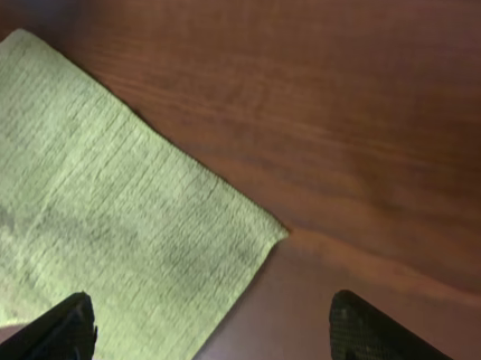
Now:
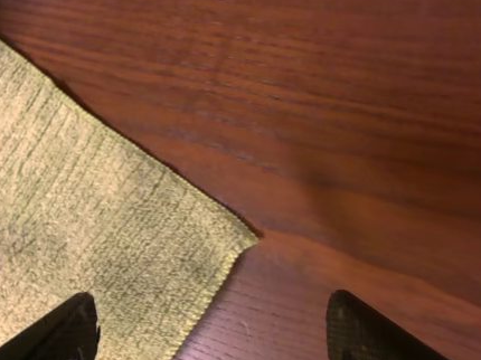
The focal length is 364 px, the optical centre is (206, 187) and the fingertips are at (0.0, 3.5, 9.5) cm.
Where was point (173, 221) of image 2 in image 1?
[223, 218]
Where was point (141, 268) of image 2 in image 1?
[199, 252]
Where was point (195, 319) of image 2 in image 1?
[241, 290]
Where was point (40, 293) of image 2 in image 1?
[118, 269]
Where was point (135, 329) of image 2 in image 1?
[196, 295]
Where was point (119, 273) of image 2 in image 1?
[182, 255]
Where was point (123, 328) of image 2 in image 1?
[186, 294]
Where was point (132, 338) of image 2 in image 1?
[193, 302]
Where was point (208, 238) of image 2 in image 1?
[250, 232]
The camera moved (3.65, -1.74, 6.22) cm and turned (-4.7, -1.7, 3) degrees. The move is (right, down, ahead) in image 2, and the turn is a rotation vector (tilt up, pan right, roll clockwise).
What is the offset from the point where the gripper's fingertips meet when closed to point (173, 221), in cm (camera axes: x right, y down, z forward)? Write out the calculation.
In image 1: (223, 218)
Lens distortion: small
With the camera's turn undone = (223, 218) rotated by (4.7, 1.7, -3) degrees = (235, 187)
Shift in x = 235 − 173 = 62 px
Pixels from centre = 235 − 206 = 29 px
Depth = (focal length × move right − pixels from centre × move ahead) / shift = (364 × 3.65 − 29 × 6.22) / 62 = (1328.6 − 180.38) / 62 = 1148.22 / 62 = 18.5 cm
Right of the camera = (x − centre x) × depth / focal length = (173 − 206) × 18.5 / 364 = -1.7 cm
Down from the camera = (y − centre y) × depth / focal length = (221 − 187) × 18.5 / 364 = 1.7 cm
Offset = (right, down, depth) − fingertips = (-1.7, 1.7, 18.5) − (0.0, 3.5, 9.5) = (-1.7, -1.8, 9.0) cm
Between the fingers? no
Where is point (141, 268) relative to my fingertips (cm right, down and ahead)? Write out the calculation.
In image 1: (199, 252)
Lens distortion: small
With the camera's turn undone = (199, 252) rotated by (4.7, 1.7, -3) degrees = (212, 222)
Shift in x = 212 − 141 = 71 px
Pixels from centre = 212 − 206 = 6 px
Depth = (focal length × move right − pixels from centre × move ahead) / shift = (364 × 3.65 − 6 × 6.22) / 71 = (1328.6 − 37.32) / 71 = 1291.28 / 71 = 18.2 cm
Right of the camera = (x − centre x) × depth / focal length = (141 − 206) × 18.2 / 364 = -3.2 cm
Down from the camera = (y − centre y) × depth / focal length = (268 − 187) × 18.2 / 364 = 4.0 cm
Offset = (right, down, depth) − fingertips = (-3.2, 4.0, 18.2) − (0.0, 3.5, 9.5) = (-3.2, 0.5, 8.7) cm
Between the fingers? no
